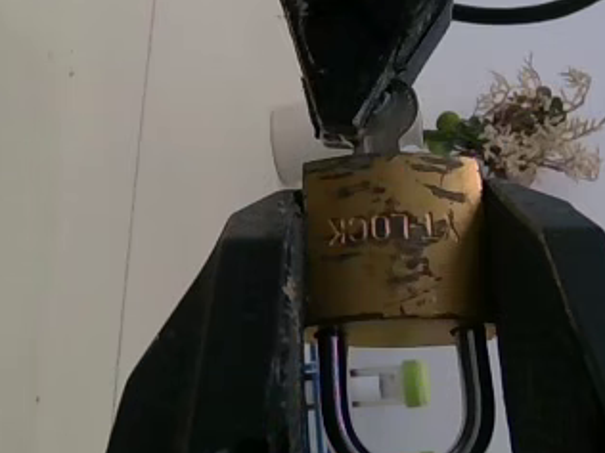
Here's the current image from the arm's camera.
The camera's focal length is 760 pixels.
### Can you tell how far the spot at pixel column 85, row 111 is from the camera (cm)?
34.3 cm

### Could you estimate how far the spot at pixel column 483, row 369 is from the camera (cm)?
9.3 cm

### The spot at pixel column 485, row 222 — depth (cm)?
9.8 cm

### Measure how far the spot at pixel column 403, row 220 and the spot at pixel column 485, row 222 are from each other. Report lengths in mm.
12 mm

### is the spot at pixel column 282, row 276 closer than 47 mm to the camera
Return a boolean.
False

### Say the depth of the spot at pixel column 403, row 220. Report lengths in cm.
9.5 cm

